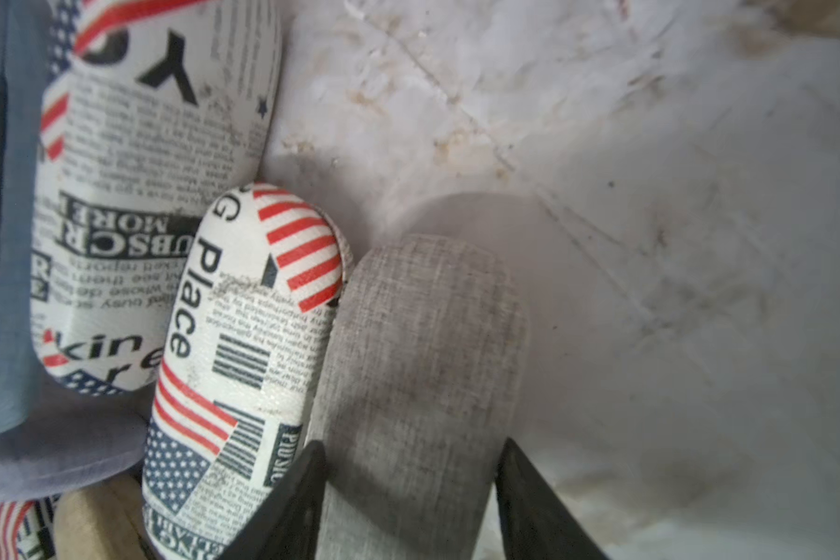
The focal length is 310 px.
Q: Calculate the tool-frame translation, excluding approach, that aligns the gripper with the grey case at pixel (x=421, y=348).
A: right 0.2 cm, up 3.2 cm
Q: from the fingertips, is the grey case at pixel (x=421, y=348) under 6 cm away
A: yes
